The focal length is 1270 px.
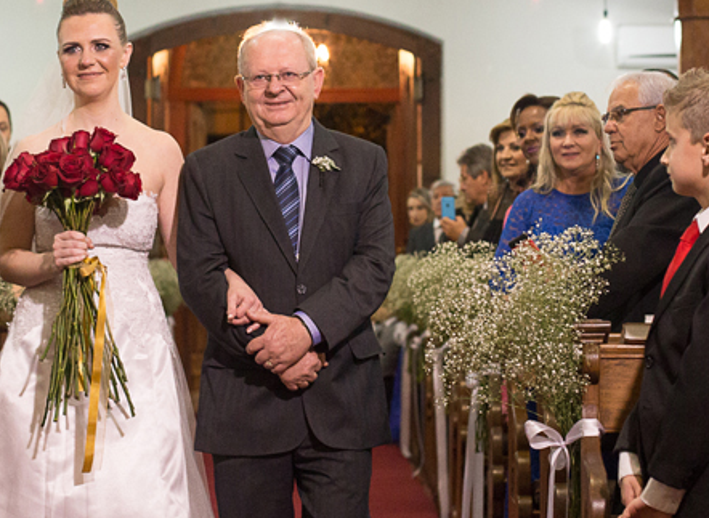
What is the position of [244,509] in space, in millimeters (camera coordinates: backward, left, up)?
(-2971, 256, -577)

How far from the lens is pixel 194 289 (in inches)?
117

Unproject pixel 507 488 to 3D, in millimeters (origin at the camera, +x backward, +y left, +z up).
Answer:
(-3948, -460, -692)

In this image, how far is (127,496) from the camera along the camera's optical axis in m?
3.05

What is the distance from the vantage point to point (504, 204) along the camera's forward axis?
17.3 ft

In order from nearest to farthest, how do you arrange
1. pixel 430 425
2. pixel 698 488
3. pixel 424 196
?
pixel 698 488
pixel 430 425
pixel 424 196

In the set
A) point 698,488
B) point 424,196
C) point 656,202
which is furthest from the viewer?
point 424,196

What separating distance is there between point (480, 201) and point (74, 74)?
4.38 m

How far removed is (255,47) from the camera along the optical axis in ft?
9.68

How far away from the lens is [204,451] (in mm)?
3018

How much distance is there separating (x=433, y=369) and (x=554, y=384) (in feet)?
6.82

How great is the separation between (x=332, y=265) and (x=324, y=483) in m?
0.51

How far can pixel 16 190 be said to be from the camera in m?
2.88

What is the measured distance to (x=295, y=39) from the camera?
2964mm

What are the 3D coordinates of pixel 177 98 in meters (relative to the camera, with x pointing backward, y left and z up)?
(-11.88, 1.68, 1.52)

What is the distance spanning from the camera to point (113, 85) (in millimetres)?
3179

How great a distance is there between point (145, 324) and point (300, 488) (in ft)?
1.83

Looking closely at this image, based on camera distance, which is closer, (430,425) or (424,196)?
(430,425)

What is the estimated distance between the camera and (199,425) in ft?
9.87

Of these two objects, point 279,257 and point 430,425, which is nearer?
point 279,257

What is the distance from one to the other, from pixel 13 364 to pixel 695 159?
66.5 inches

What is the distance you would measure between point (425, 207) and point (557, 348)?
21.1ft

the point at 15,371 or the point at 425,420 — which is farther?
the point at 425,420
